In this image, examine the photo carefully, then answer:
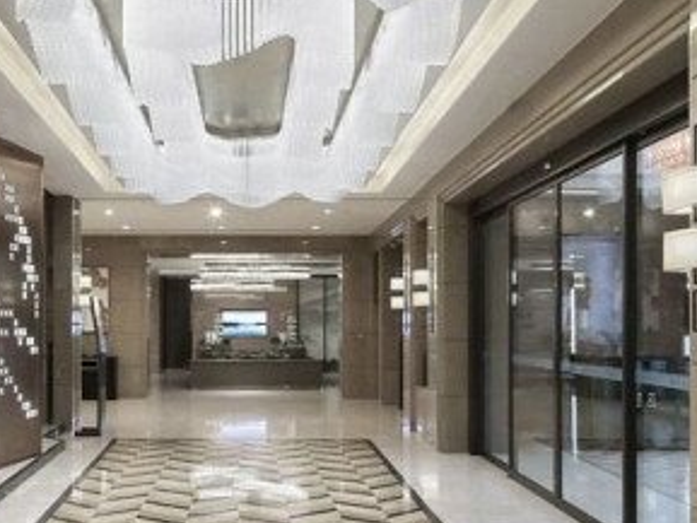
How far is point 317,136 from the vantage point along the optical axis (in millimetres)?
6904

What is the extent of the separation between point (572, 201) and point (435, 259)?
110 inches

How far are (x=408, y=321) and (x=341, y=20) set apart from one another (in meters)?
7.03

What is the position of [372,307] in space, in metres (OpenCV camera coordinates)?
(0.41, 0.89, 15.67)

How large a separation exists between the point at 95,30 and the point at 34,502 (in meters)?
3.68

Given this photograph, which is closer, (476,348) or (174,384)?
(476,348)

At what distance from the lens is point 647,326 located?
17.9 ft

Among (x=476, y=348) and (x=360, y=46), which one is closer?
(x=360, y=46)

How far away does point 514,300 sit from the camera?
8.10m

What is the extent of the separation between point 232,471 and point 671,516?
3.92 meters

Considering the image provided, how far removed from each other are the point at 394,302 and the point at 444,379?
3359mm

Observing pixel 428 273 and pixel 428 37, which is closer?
pixel 428 37

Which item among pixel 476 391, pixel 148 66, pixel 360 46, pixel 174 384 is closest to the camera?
pixel 148 66

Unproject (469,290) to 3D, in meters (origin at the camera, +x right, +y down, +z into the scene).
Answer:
(1.29, 0.33, 9.17)

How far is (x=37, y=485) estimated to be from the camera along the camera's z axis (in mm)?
6732

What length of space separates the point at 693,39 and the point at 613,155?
81.2 inches

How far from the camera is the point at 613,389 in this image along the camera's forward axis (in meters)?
5.90

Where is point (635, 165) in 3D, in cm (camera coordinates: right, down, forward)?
(180, -60, 552)

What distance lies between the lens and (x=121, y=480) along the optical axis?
718cm

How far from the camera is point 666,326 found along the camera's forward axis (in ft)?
17.5

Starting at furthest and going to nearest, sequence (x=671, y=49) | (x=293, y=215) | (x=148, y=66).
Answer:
(x=293, y=215) → (x=148, y=66) → (x=671, y=49)

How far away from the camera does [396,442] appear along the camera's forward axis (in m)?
9.85

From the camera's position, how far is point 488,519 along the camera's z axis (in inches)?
234
